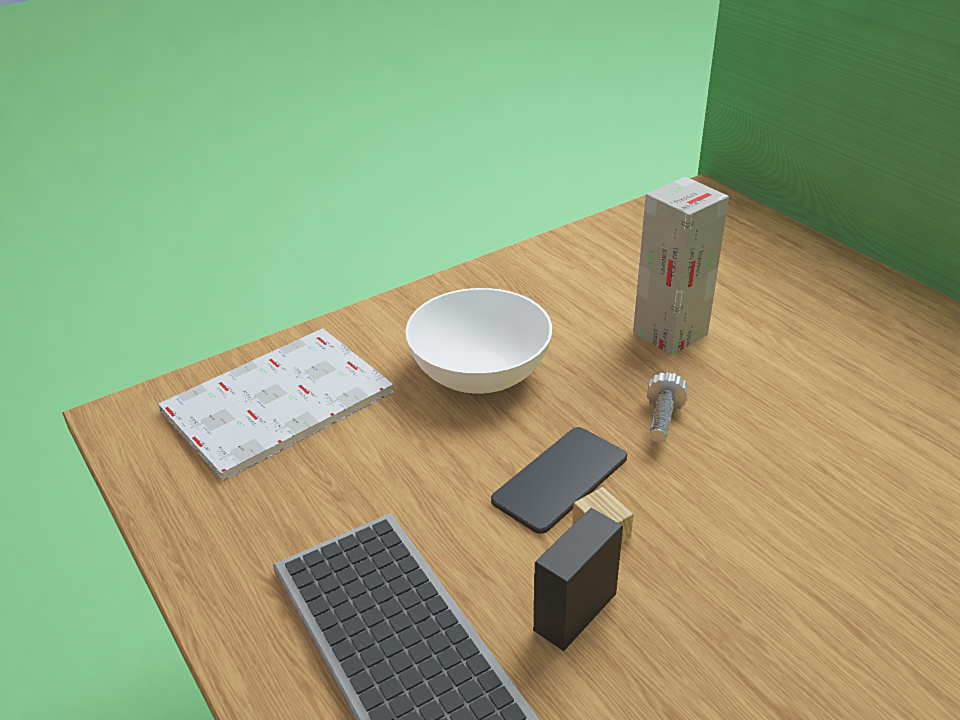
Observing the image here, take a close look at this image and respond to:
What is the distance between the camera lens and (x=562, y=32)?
408.2 cm

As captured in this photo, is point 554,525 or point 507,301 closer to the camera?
point 554,525

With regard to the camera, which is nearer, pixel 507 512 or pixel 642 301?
pixel 507 512

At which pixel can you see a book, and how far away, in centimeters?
[274, 402], 112.5 centimeters

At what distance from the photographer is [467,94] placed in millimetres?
3546

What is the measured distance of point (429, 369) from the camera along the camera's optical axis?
3.617ft

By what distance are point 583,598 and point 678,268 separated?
0.456 metres

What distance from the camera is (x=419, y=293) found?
52.39 inches

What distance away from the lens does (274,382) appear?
1.156m

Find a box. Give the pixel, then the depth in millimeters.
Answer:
[679,263], 1123 millimeters

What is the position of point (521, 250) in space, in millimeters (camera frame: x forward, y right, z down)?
(1418, 63, -165)

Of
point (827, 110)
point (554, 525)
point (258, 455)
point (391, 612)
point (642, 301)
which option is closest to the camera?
point (391, 612)

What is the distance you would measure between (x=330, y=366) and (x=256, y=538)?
27.6 centimetres

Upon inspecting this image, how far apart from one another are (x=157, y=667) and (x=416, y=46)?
9.979 ft

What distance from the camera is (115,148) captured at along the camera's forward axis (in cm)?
323.1

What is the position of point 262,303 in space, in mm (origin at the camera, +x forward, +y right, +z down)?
(2445, -565, -147)

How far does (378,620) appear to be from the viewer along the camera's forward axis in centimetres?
86.5

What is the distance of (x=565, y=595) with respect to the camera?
807mm

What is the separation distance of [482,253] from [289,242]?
558mm
